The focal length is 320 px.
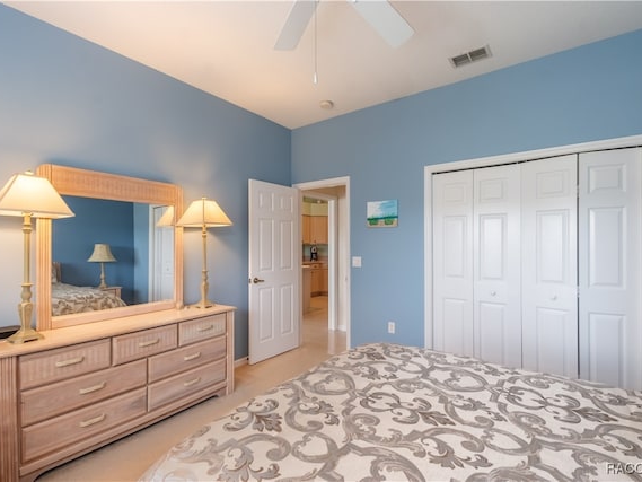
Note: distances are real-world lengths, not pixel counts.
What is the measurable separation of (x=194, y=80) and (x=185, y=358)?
241cm

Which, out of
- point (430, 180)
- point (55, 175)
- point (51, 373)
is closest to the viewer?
point (51, 373)

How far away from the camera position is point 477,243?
286cm

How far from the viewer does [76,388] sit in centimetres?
188

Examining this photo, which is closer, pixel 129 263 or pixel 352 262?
pixel 129 263

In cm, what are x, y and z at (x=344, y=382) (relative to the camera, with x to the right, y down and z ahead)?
(11, 66, 149)

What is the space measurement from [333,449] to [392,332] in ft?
8.05

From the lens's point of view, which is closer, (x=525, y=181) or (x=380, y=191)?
(x=525, y=181)

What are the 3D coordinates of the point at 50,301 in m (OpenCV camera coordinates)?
(-1.76, 0.40, 2.11)

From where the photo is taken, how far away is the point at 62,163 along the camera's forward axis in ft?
7.34

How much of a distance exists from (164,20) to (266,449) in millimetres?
2568

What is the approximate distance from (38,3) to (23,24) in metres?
0.19

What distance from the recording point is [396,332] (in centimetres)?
329

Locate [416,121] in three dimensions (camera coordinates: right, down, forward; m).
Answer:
(0.97, -1.21, 3.18)

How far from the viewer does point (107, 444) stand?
81.1 inches

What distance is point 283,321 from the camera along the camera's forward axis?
12.6ft

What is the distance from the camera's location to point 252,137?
3.62 metres

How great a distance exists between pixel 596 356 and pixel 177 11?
3809 millimetres

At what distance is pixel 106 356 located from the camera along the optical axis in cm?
201

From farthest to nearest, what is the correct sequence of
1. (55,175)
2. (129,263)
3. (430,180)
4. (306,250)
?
(306,250) → (430,180) → (129,263) → (55,175)

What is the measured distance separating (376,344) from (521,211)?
67.8 inches

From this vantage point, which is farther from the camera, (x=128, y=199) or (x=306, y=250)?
(x=306, y=250)

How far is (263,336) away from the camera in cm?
358
